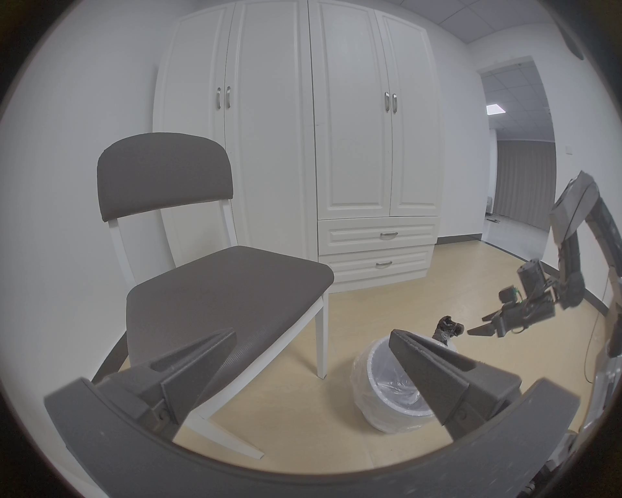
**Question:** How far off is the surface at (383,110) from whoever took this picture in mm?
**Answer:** 643 mm

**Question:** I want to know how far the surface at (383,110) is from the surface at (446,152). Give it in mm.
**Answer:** 1275 mm

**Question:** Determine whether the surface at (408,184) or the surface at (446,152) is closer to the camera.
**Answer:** the surface at (408,184)

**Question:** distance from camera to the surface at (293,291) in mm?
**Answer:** 284 mm

